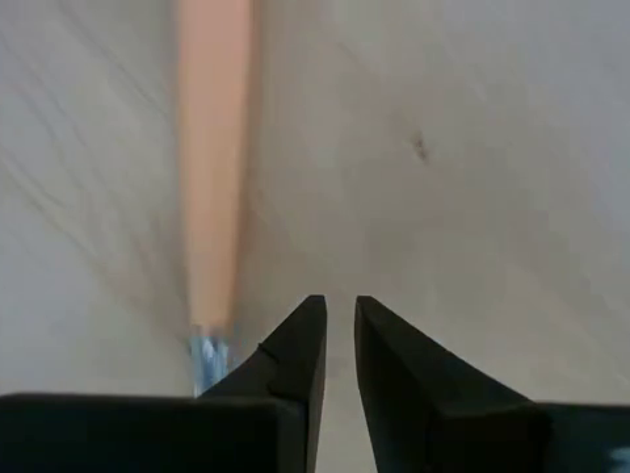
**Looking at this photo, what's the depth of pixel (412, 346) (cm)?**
Around 8 cm

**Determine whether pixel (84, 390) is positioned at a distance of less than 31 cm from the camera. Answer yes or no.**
Yes

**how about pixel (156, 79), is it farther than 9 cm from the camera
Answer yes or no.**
Yes

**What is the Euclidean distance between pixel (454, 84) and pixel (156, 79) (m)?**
Around 0.08 m

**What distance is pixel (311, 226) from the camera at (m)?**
Around 0.12 m

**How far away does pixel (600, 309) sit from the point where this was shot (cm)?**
Around 13 cm

